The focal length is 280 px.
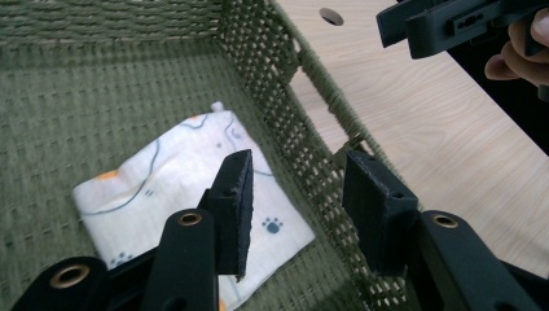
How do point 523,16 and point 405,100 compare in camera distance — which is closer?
point 523,16

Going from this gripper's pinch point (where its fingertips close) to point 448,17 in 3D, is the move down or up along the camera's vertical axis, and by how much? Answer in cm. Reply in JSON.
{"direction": "up", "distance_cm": 8.6}

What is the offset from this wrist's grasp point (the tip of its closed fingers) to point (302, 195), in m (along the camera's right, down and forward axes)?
(0.019, 0.034, 0.174)

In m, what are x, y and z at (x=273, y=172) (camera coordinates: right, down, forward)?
(0.001, 0.019, 0.289)

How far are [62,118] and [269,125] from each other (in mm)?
193

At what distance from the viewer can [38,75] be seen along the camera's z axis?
258 millimetres

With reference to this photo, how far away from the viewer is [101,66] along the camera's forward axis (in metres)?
0.28

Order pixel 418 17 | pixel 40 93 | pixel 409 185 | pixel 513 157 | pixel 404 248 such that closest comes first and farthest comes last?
1. pixel 404 248
2. pixel 418 17
3. pixel 40 93
4. pixel 409 185
5. pixel 513 157

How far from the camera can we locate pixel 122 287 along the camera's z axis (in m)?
0.06

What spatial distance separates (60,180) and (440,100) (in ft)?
1.78

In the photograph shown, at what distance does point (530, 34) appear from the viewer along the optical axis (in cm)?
17.9

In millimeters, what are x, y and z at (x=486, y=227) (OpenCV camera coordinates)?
(278, 95, 363)

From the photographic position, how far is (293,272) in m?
0.24

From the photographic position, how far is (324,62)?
425 mm

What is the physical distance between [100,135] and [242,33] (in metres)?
0.17

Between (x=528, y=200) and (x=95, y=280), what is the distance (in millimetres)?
566

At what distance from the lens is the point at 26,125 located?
0.23 meters

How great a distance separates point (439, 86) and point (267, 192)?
16.89 inches

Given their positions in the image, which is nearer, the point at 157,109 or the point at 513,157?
the point at 157,109

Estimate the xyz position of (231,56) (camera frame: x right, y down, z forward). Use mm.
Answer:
(-52, -121, 345)

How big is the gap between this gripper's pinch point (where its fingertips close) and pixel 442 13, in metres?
0.13

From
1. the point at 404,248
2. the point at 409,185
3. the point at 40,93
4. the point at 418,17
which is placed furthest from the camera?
the point at 409,185

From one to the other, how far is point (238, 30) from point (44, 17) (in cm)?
18.0

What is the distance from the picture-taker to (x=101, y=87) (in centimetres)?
27.4

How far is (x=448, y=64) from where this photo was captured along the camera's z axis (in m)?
0.56

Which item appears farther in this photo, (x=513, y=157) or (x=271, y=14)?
(x=513, y=157)

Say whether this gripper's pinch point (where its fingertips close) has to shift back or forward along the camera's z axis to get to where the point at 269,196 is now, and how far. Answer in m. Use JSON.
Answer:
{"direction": "forward", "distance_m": 0.141}
